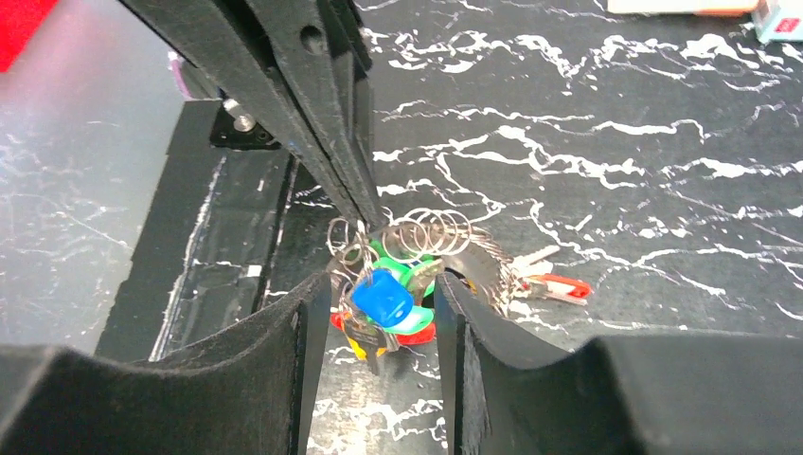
Q: Is the closest approach of the TCP's axis to the blue tag within 0.02 m? Return a boolean.
A: false
